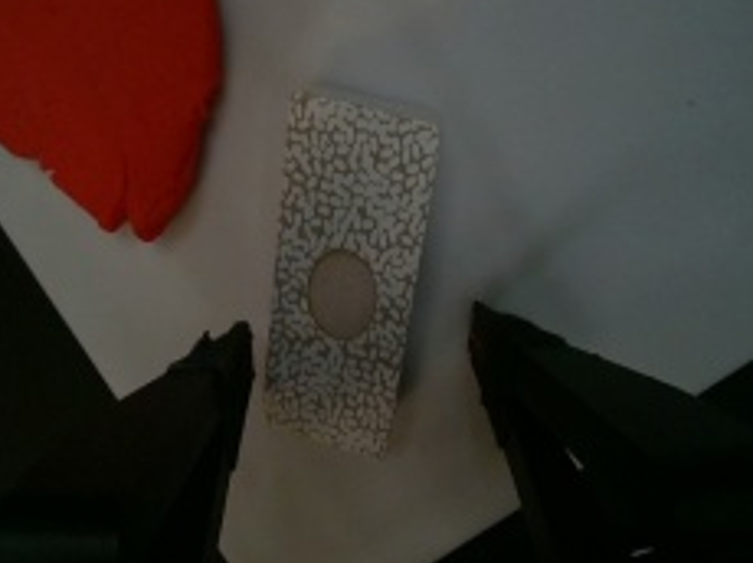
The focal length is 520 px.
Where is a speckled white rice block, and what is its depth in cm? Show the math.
Location: (345, 270)
Edges: (277, 265), (414, 279)
Apparent span = sqrt((414 - 277)^2 + (279 - 265)^2) = 138 px
Physical span ≈ 3.6 cm
Distance from the camera = focal length * physical span / apparent span = 520 * 3.6 / 138 = 13.6 cm
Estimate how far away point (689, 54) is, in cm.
12.0
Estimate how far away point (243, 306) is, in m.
0.16
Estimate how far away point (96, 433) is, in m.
0.09
